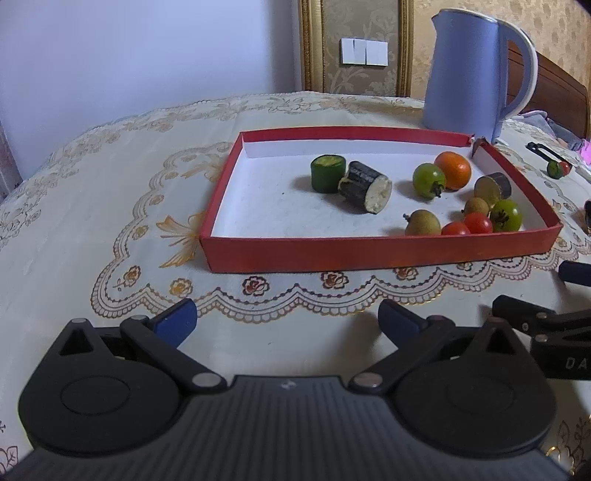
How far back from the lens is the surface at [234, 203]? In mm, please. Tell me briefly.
Around 248 mm.
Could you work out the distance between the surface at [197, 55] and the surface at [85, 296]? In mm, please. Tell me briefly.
~861 mm
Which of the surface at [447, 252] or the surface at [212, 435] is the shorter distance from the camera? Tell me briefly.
The surface at [212, 435] is the nearer one.
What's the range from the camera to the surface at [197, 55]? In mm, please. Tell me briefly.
Its depth is about 736 mm.
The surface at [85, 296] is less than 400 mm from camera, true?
Yes
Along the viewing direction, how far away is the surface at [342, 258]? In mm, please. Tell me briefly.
It's roughly 177 mm from the lens.
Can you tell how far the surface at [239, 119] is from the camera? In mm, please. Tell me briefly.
451 mm or so.
